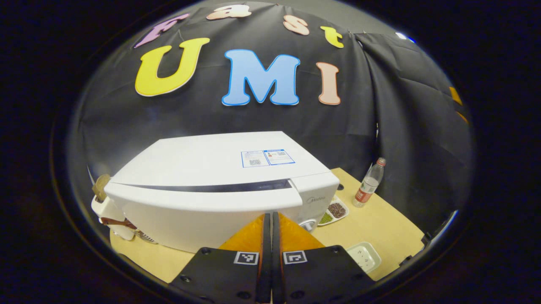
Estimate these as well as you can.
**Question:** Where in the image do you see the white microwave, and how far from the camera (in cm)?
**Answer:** (211,185), 16.1 cm

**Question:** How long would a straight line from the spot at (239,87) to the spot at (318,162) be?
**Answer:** 46.0 cm.

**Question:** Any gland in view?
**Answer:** No.

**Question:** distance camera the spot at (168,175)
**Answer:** 16.8 cm.

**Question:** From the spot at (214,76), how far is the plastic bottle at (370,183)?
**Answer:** 73.4 cm.

